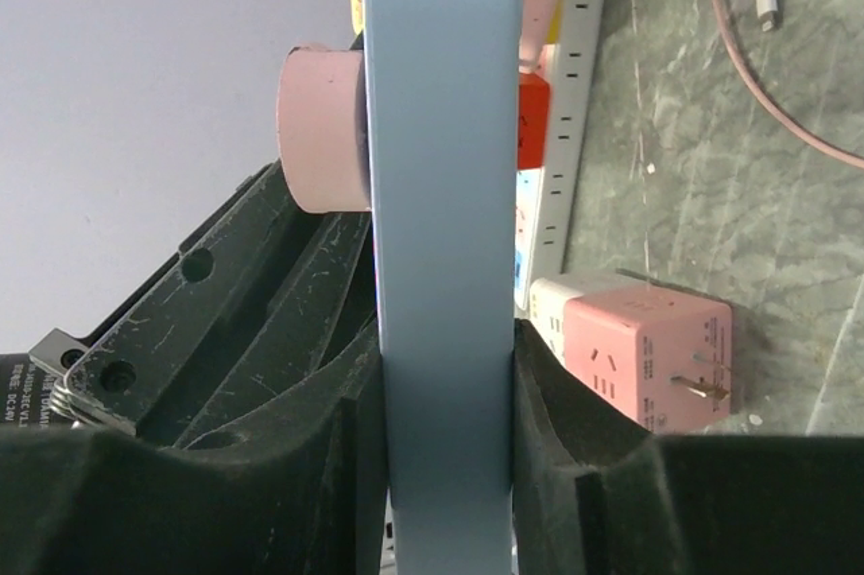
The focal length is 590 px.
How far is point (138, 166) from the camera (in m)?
0.731
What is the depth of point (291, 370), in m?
0.157
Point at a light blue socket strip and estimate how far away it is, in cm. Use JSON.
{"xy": [442, 14], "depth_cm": 9.9}
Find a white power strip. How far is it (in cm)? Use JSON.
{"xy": [546, 185], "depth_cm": 41.3}
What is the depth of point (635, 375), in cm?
25.9
